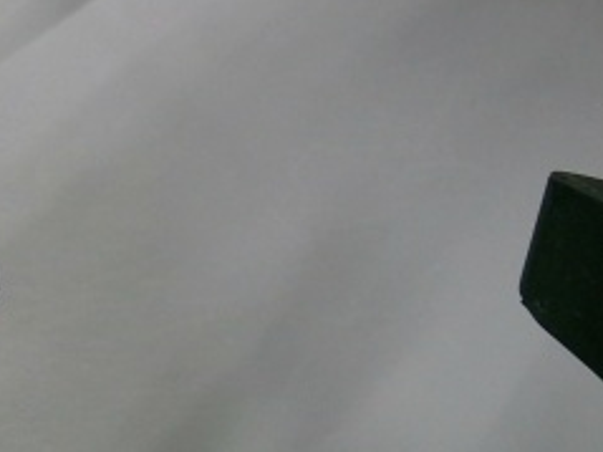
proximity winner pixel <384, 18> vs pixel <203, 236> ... pixel <203, 236>
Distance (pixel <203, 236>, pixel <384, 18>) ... 12.8 centimeters
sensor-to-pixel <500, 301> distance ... 18.2 centimeters
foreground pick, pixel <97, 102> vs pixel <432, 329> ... pixel <432, 329>
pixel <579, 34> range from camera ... 24.3 centimeters
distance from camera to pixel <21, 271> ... 17.7 centimeters
